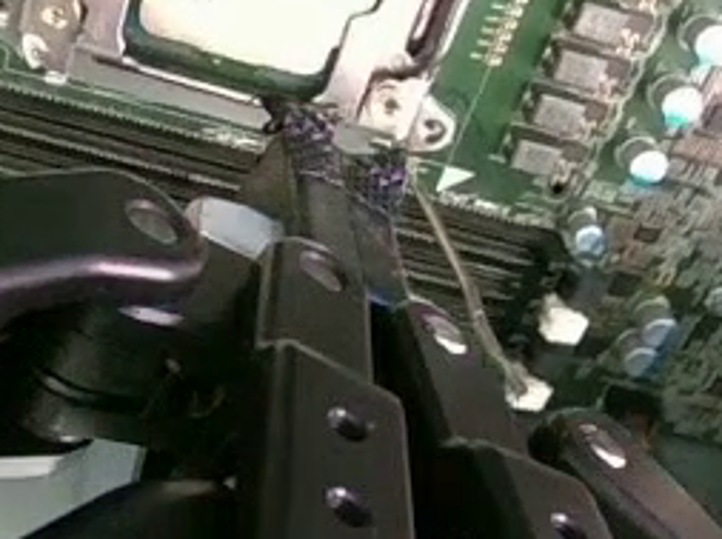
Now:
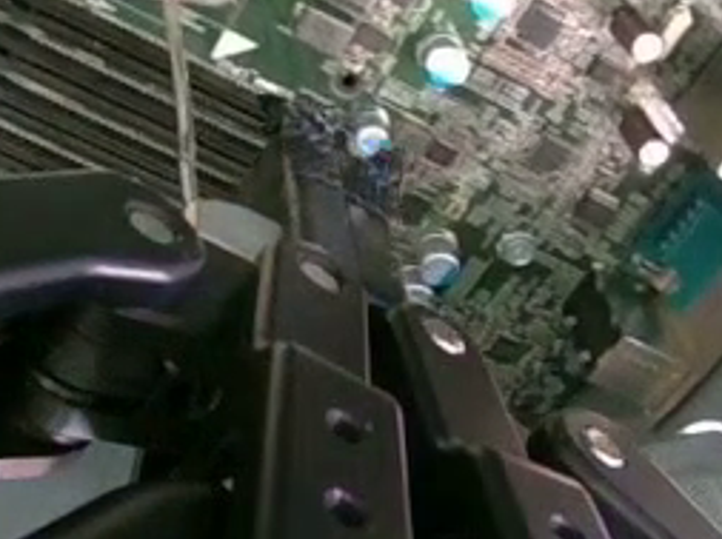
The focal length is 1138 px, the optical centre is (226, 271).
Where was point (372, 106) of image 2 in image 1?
[581, 206]
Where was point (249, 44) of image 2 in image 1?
[466, 174]
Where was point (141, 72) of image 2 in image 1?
hidden
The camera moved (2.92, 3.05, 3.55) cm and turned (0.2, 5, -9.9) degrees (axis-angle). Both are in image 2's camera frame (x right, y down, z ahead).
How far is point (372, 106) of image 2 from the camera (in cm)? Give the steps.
Match in image 1: (581, 206)
Lens distortion: small
Corrected for the turn = (581, 206) rotated by (-0.2, -5, 9.9) degrees = (480, 264)
Shift in y = 264 - 106 = 158 px
Pixels from centre = 264 - 271 = -7 px
Depth = (focal length × move down - pixels from centre × move ahead) / shift = (1138 × 3.05 - (-7) × 3.55) / 158 = (3470.9 - (-24.85)) / 158 = 3495.75 / 158 = 22.1 cm
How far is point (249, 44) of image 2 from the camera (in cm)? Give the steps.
Match in image 1: (466, 174)
Lens distortion: small
Corrected for the turn = (466, 174) rotated by (-0.2, -5, 9.9) degrees = (377, 213)
Shift in y = 213 - 44 = 169 px
Pixels from centre = 213 - 271 = -58 px
Depth = (focal length × move down - pixels from centre × move ahead) / shift = (1138 × 3.05 - (-58) × 3.55) / 169 = (3470.9 - (-205.9)) / 169 = 3676.8 / 169 = 21.8 cm
